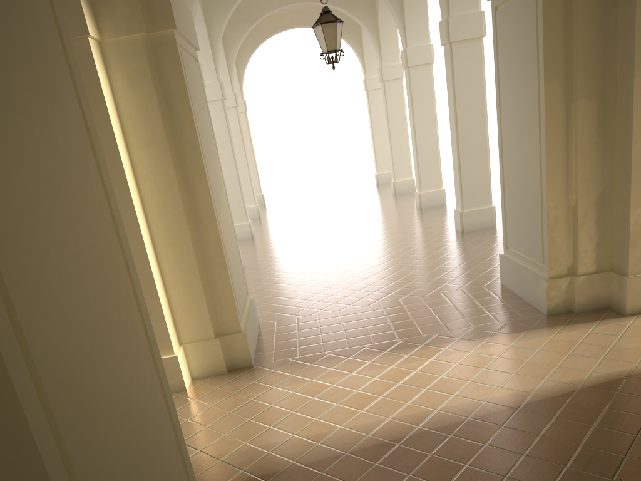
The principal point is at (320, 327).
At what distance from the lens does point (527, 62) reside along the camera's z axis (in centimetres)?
593

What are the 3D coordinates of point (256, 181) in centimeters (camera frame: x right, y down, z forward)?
(-254, -584, 2192)

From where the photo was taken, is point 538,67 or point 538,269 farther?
point 538,269

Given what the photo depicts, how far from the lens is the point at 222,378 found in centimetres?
624

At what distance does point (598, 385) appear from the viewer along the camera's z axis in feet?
15.6

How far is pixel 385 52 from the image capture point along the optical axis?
674 inches

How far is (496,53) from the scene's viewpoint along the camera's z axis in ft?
22.0

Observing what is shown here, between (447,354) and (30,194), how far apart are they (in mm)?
4657

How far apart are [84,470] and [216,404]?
3.69 meters

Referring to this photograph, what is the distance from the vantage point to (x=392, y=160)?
18249 mm

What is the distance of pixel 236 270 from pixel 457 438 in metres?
3.62

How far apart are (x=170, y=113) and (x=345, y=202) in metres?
13.6

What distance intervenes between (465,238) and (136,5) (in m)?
7.40

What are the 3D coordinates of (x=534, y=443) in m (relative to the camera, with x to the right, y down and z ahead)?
(1.61, 0.87, 4.13)

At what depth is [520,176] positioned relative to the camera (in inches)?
261

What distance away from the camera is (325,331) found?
7160 millimetres

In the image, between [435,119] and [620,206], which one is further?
[435,119]

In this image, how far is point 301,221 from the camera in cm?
1640

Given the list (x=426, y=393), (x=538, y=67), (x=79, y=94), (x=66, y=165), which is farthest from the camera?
(x=538, y=67)

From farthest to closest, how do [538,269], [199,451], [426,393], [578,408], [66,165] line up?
[538,269]
[426,393]
[199,451]
[578,408]
[66,165]

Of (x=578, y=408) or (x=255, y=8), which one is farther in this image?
(x=255, y=8)

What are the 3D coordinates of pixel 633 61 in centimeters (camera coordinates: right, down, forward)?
(300, -256, 525)

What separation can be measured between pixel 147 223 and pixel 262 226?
11119 mm
